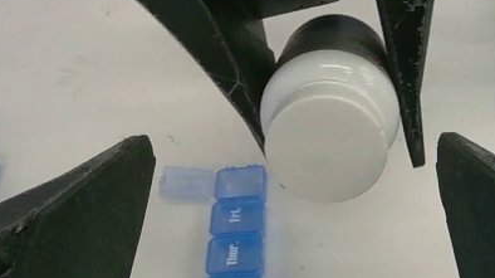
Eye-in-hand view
Is the arm lined up on the white pill bottle @ (331, 103), give or take 3 centimetres? Answer yes or no.

yes

From the camera, how far is the white pill bottle @ (331, 103)? A rough figure will do.

approximately 15 centimetres

